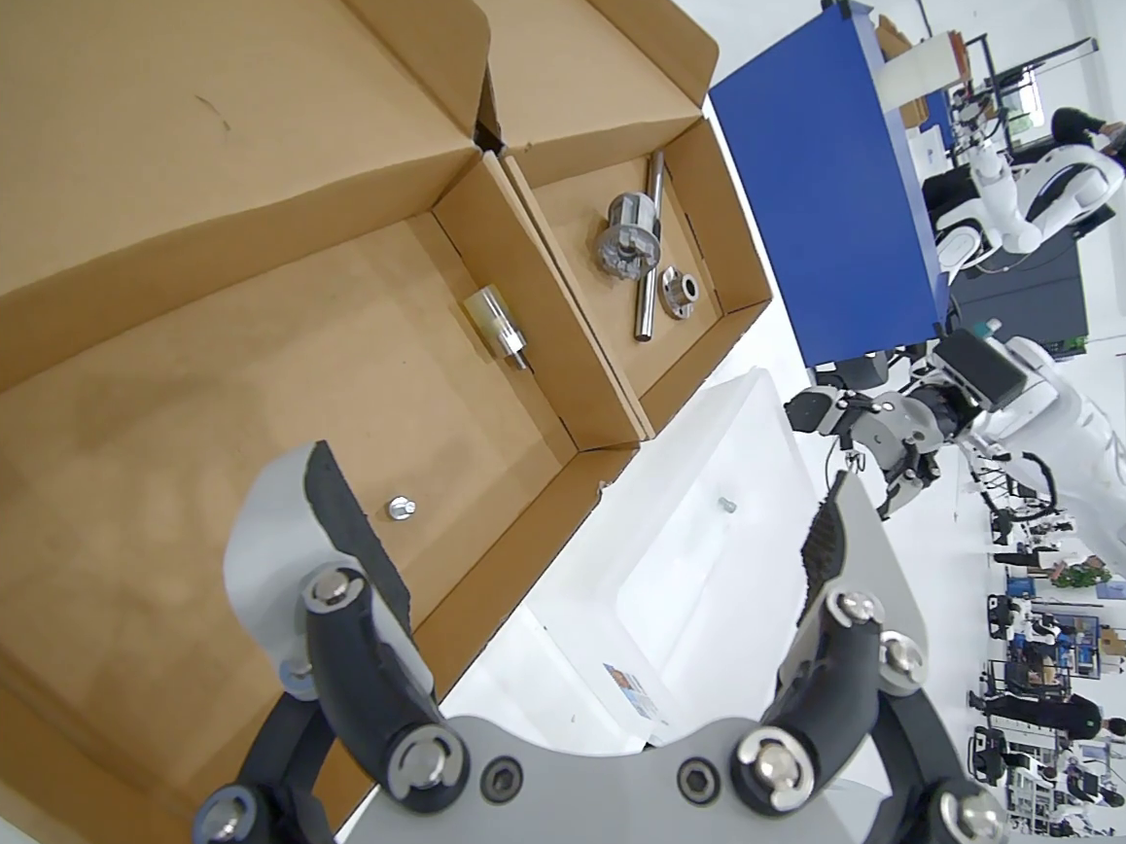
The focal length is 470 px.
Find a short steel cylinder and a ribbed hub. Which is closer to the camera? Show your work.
Short steel cylinder: at (494, 325), depth: about 31.0 cm
Ribbed hub: at (623, 239), depth: about 39.7 cm
Compare the depths: 31.0 < 39.7
Closer: short steel cylinder
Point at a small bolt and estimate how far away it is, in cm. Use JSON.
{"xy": [400, 509], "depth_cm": 25.9}
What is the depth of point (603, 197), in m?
0.44
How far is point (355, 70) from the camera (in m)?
0.23
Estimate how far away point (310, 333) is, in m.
0.25
